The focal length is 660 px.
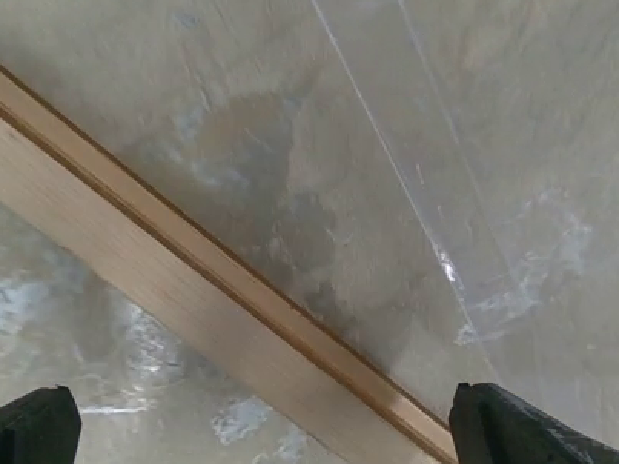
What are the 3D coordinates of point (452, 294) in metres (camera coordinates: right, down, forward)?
(0.037, 0.016, 0.172)

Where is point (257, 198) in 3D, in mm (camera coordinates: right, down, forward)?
(-13, -8, 163)

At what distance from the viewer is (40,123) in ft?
0.505

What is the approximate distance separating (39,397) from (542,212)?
12.7 cm

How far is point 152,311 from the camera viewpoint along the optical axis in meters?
0.147

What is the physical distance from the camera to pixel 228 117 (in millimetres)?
159

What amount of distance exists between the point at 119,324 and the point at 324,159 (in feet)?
0.217

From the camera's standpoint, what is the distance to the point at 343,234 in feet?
0.545

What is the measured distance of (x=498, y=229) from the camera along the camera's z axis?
6.67 inches

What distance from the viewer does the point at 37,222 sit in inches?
5.54

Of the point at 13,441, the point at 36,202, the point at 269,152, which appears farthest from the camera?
the point at 269,152

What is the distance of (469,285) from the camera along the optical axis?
17.1cm

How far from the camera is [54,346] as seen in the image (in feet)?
0.540

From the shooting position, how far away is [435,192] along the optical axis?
0.166 meters

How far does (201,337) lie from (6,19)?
0.275 feet

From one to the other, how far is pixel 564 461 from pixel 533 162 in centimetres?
9.1

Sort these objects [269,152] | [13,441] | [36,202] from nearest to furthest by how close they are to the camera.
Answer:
1. [13,441]
2. [36,202]
3. [269,152]

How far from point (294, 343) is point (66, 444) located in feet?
0.180

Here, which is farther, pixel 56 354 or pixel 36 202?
pixel 56 354

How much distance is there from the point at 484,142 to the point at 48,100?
10.4 centimetres

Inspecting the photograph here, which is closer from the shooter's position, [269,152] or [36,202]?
[36,202]

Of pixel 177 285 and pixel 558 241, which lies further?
pixel 558 241

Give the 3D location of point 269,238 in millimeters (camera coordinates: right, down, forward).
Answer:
(-10, 2, 165)
